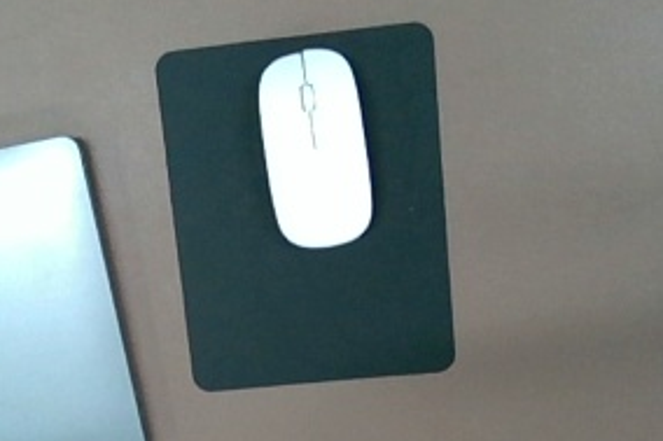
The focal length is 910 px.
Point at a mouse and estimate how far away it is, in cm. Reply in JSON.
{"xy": [309, 89], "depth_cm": 51.3}
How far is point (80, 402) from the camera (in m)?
0.577
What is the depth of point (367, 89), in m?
0.532
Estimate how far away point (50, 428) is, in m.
0.583
